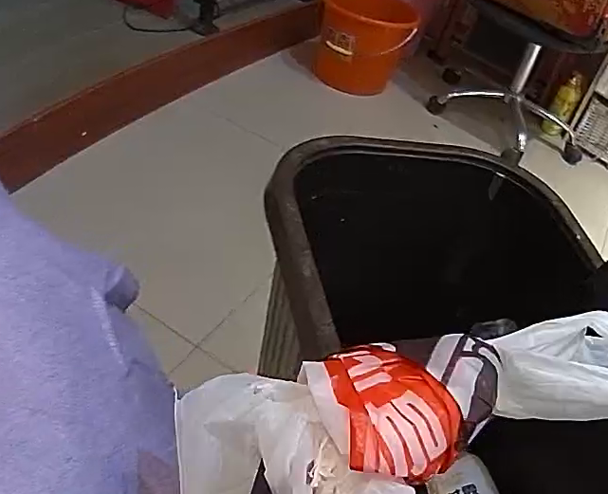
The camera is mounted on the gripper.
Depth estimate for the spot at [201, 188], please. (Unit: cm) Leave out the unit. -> 127.6
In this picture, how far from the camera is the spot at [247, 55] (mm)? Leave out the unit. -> 1716
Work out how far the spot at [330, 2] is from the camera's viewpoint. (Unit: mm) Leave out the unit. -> 1580
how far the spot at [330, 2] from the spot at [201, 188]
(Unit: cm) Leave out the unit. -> 71.5
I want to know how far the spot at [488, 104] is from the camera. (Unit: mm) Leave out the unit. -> 1875
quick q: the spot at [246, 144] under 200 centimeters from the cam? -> Yes.
